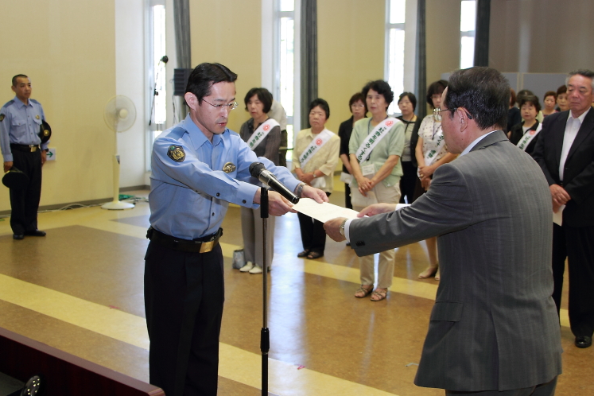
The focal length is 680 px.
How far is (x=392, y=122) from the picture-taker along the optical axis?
4900mm

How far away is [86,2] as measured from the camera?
8157mm

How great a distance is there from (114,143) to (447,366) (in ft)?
24.9

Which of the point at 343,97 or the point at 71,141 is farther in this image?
the point at 343,97

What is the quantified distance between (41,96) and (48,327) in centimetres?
439

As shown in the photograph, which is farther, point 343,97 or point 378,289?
point 343,97

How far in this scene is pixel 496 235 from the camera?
5.68 ft

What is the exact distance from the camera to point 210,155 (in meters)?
2.57

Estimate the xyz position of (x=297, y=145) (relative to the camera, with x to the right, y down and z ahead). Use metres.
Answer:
(0.01, -0.45, 5.85)

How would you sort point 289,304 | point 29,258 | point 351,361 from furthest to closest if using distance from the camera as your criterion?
point 29,258
point 289,304
point 351,361

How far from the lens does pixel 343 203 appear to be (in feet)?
28.2

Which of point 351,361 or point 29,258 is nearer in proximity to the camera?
point 351,361

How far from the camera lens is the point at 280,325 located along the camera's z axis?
435 cm

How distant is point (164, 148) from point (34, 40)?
6.12m

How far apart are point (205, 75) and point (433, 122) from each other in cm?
348

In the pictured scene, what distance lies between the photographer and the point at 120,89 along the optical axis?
9681mm

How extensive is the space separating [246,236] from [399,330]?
5.79ft

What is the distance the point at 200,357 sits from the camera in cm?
258

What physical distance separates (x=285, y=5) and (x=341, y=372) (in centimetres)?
861

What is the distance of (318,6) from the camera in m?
10.8

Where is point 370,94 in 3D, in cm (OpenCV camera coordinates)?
(53, -75, 485)

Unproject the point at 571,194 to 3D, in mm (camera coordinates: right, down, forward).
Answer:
(1527, -21, 3780)

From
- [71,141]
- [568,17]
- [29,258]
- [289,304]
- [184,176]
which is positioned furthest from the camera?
[568,17]
